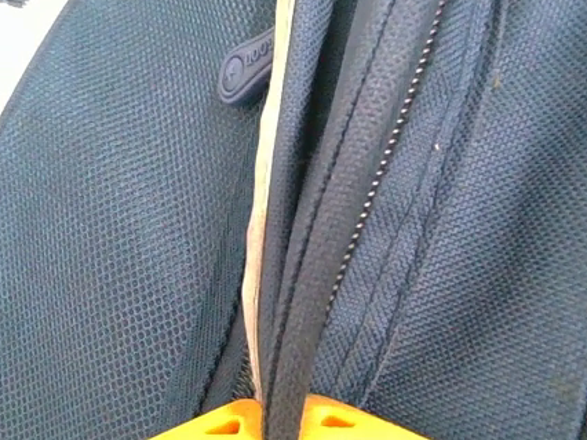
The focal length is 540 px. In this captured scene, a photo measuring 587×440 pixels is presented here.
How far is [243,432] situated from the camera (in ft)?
0.25

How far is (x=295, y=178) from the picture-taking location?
90 millimetres

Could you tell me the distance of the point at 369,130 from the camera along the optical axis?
0.273 feet

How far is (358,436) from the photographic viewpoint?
0.07 m

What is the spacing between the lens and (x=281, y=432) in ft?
0.24

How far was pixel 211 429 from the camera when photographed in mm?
78

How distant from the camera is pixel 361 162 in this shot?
82 millimetres

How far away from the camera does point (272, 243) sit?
88mm

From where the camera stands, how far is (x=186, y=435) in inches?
2.99
